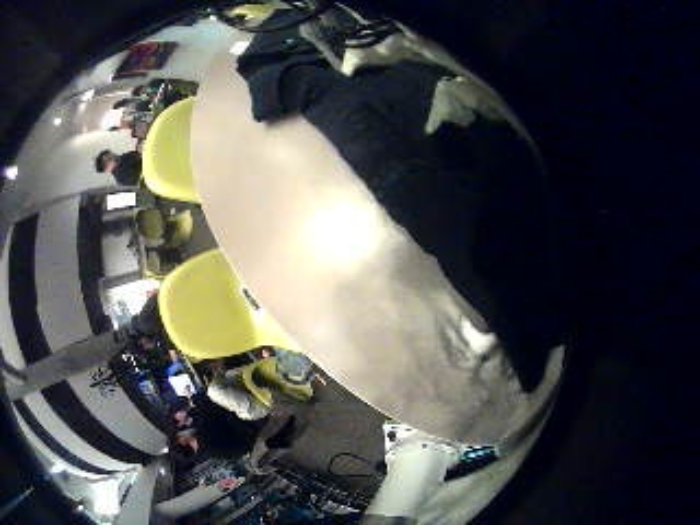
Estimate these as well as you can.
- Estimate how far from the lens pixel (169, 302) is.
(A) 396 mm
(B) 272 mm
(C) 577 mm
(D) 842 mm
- C
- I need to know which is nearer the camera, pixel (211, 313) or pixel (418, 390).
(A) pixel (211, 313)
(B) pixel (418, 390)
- B
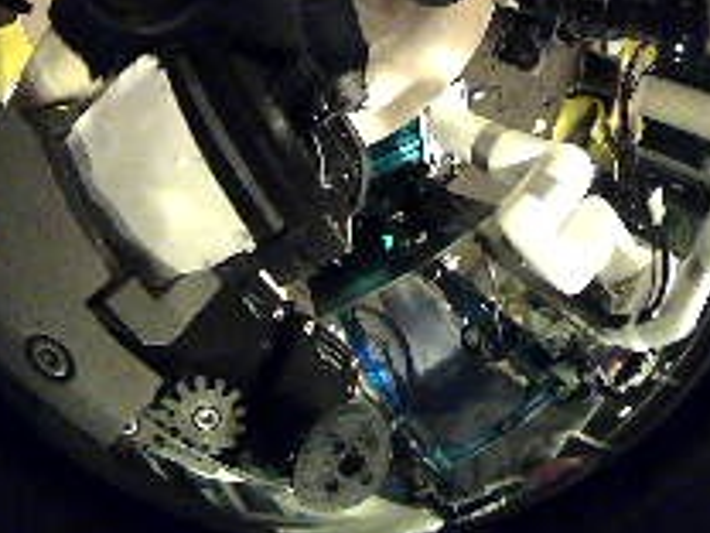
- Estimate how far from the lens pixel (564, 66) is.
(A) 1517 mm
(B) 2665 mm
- A
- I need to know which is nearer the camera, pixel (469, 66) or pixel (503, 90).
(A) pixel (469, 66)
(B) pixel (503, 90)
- A
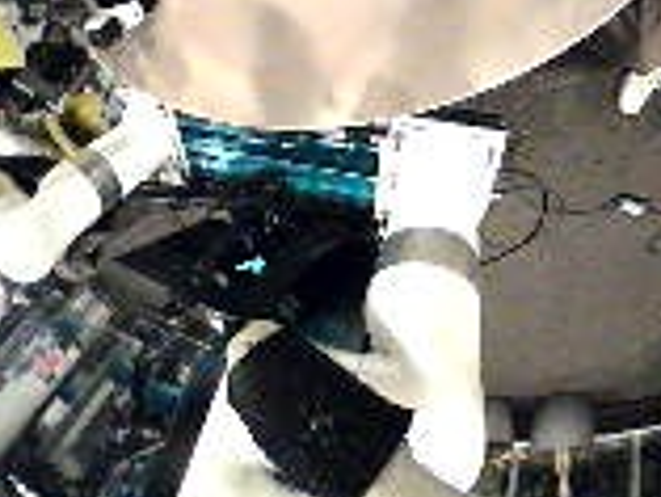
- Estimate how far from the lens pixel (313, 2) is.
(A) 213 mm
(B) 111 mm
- A
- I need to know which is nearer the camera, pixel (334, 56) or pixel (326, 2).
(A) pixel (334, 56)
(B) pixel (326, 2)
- B
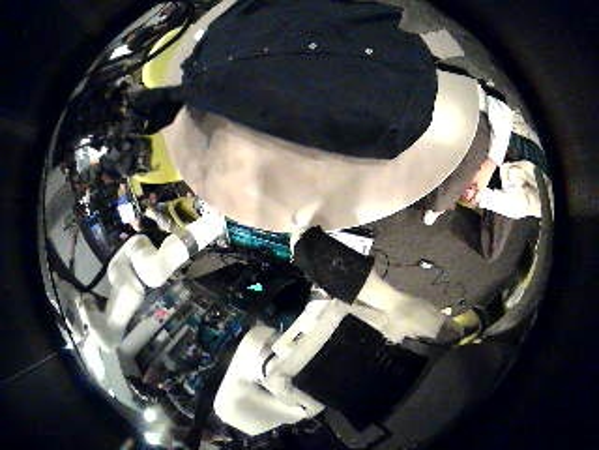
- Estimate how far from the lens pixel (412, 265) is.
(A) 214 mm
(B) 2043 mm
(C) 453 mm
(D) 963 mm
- D
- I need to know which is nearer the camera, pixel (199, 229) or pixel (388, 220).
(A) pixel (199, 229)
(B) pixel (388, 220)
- A
